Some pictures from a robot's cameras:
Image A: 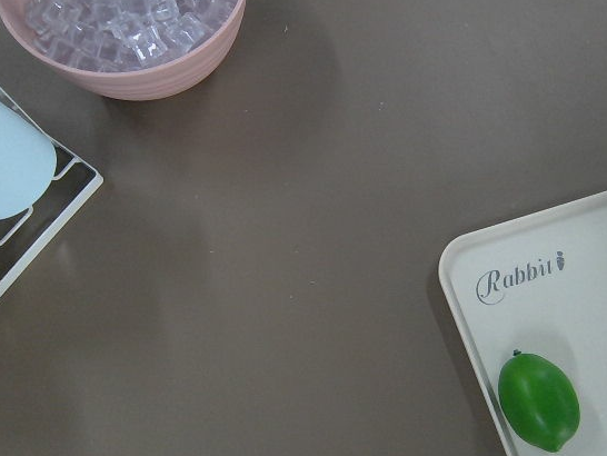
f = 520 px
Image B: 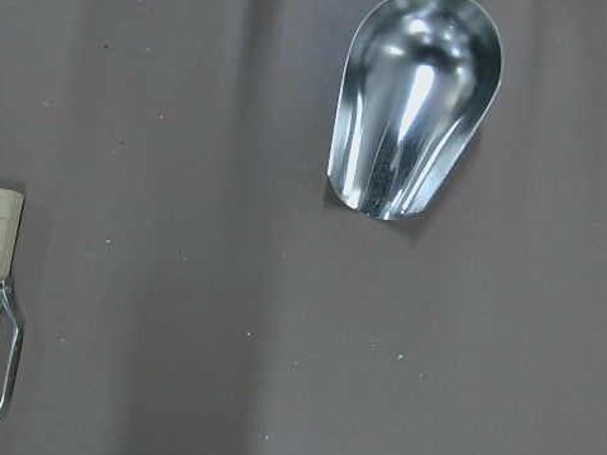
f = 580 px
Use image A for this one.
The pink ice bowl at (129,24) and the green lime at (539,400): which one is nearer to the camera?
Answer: the green lime
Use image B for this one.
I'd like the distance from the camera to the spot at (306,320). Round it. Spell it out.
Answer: thirty-nine centimetres
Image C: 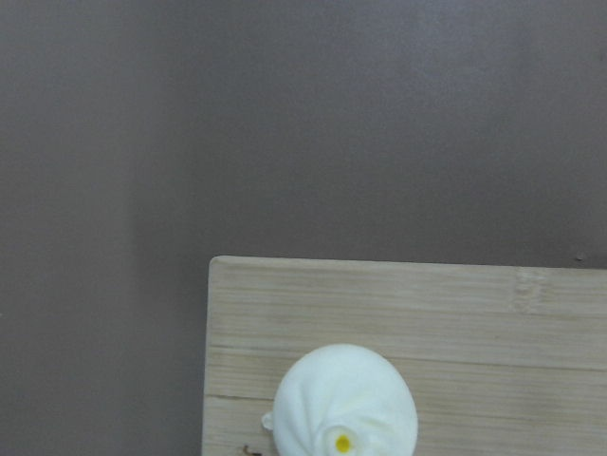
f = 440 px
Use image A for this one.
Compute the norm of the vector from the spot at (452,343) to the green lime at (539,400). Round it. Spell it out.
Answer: eight centimetres
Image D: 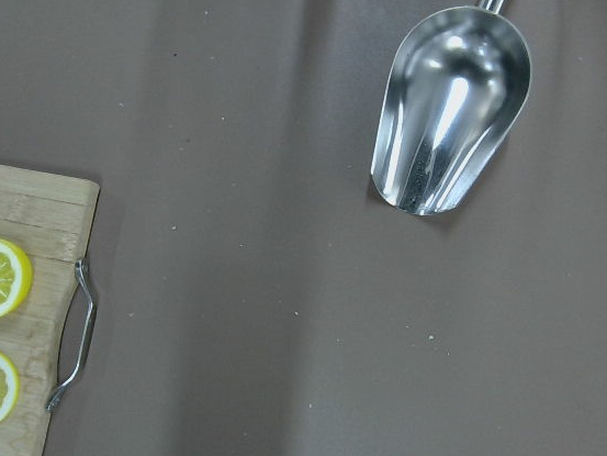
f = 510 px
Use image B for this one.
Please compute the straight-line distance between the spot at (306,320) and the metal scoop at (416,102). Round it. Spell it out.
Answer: sixteen centimetres
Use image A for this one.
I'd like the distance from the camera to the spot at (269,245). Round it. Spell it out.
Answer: forty-five centimetres
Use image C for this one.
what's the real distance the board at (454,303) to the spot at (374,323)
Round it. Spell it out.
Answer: four centimetres
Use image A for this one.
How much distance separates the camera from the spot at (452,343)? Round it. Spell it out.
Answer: forty-two centimetres
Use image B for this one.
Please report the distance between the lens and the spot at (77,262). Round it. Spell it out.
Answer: forty centimetres
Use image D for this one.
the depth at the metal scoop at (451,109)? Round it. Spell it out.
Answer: thirty-seven centimetres
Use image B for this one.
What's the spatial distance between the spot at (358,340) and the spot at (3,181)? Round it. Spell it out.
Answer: twenty-seven centimetres
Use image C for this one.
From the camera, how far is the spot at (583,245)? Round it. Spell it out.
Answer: twenty-one centimetres
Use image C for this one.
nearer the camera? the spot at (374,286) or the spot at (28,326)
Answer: the spot at (374,286)
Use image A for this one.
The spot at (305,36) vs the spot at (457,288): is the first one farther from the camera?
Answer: yes
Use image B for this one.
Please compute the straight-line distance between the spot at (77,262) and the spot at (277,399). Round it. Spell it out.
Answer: seventeen centimetres
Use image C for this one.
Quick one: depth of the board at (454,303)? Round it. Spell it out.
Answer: twenty centimetres
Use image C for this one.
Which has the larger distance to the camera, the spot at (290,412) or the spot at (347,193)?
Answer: the spot at (347,193)
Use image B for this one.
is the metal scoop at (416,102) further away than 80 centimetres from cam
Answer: no
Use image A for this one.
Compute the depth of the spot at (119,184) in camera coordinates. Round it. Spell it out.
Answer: forty-six centimetres
